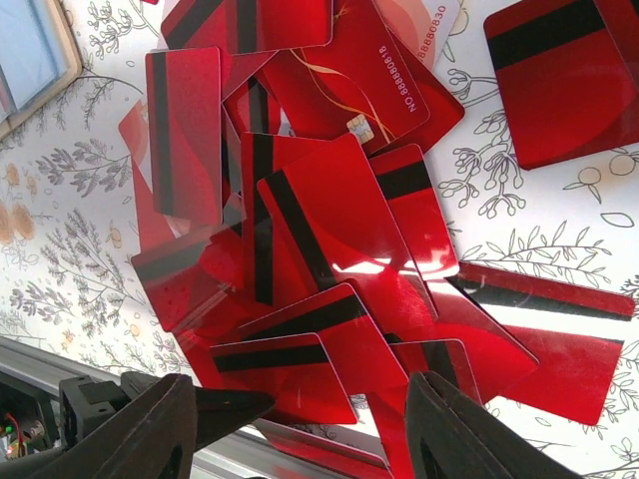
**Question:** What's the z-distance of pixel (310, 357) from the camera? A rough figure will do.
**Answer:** 0.22 metres

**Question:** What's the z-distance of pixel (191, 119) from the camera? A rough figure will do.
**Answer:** 0.21 metres

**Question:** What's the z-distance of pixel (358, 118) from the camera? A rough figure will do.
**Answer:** 0.17 metres

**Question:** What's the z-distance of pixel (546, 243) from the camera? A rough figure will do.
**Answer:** 0.16 metres

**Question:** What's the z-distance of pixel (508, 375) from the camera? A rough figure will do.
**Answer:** 0.17 metres

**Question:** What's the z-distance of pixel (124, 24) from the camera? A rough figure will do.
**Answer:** 0.23 metres

